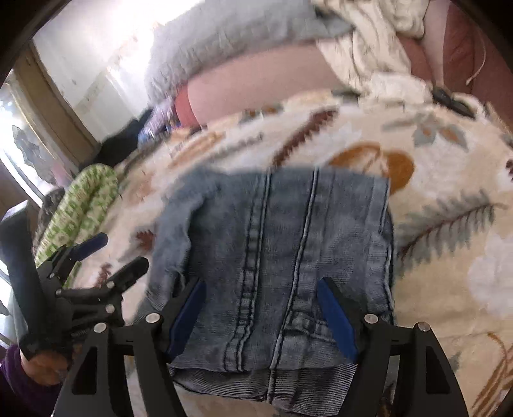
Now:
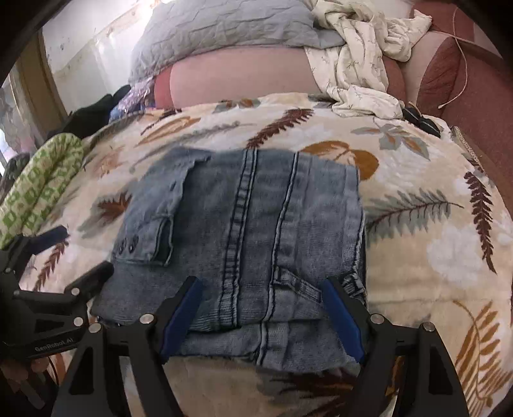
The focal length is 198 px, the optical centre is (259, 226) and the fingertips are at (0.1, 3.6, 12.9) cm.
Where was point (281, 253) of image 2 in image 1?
[298, 298]
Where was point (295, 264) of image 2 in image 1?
[312, 307]
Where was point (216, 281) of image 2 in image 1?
[229, 326]
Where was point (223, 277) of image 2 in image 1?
[237, 324]
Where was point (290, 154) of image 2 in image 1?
[309, 173]
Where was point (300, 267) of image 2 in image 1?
[317, 309]
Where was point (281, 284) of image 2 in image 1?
[291, 328]
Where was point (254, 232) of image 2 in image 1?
[269, 276]
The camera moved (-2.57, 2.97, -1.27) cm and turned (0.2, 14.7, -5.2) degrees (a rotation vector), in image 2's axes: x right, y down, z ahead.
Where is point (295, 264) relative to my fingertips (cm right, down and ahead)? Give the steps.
In image 1: (312, 307)
Lens distortion: too large to triangulate
Depth by eye ~ 12.3 cm
Right of the camera = (x - centre x) * depth / focal length = (295 - 259) * 12.3 / 198 = 2.2 cm
Down from the camera = (y - centre y) * depth / focal length = (264 - 226) * 12.3 / 198 = 2.4 cm
Offset = (right, down, depth) - fingertips = (2.2, 2.4, 12.3) - (0.1, 3.6, 12.9) = (2.1, -1.2, -0.6) cm
Between the fingers? maybe
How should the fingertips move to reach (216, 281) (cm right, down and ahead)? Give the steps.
In image 1: (229, 326)
Lens distortion: too large to triangulate
Depth by eye ~ 11.2 cm
Right of the camera ~ -2.6 cm
Down from the camera ~ 3.2 cm
Offset = (right, down, depth) - fingertips = (-2.6, 3.2, 11.2) - (0.1, 3.6, 12.9) = (-2.7, -0.4, -1.7) cm
Between the fingers? maybe
